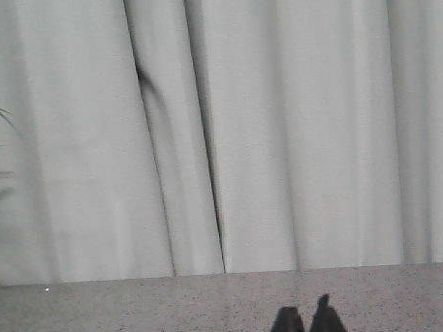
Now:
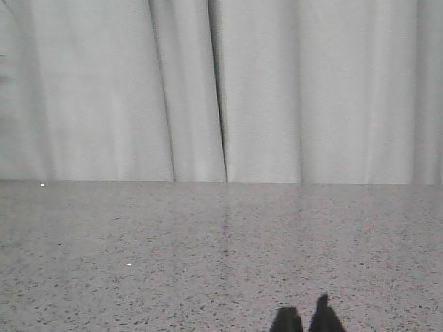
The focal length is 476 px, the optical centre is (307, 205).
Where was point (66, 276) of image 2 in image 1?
out of view
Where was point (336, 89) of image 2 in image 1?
[325, 178]
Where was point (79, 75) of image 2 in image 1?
[80, 182]
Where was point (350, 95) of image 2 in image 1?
[338, 183]
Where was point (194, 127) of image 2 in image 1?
[191, 224]
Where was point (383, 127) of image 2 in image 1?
[371, 213]
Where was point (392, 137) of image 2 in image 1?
[380, 222]
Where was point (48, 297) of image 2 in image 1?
out of view
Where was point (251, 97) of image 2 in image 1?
[244, 193]
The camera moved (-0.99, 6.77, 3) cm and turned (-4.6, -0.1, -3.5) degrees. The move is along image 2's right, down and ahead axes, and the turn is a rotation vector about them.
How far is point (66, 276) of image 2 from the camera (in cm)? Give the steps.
Match in image 1: out of view, so can't triangulate
Estimated depth: about 38.6 cm
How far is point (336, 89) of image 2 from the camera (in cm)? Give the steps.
Match in image 1: (325, 178)
Lens distortion: small
Without the rotation = (325, 178) rotated by (4.6, 0.1, 3.5) degrees = (329, 141)
Shift in y = 141 - 89 = 52 px
Pixels from centre = 141 - 205 = -64 px
Depth = (focal length * move down - pixels from centre * move ahead) / shift = (476 * 6.77 - (-64) * 3) / 52 = (3222.52 - (-192)) / 52 = 3414.52 / 52 = 65.7 cm
